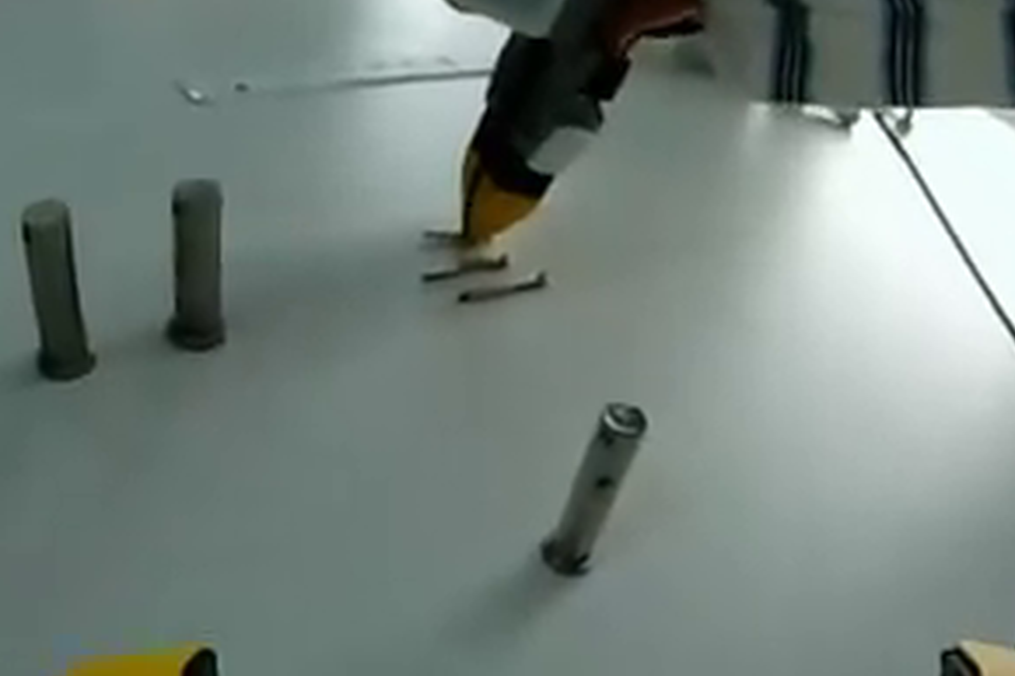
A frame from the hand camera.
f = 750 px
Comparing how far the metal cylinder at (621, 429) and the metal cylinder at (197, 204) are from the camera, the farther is the metal cylinder at (197, 204).
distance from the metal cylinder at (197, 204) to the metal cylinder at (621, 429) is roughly 16.8 centimeters
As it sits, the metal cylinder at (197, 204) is 6.5 centimeters tall.
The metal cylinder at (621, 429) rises 6.4 centimeters from the tabletop.
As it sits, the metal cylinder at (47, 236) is 6.5 centimeters tall.
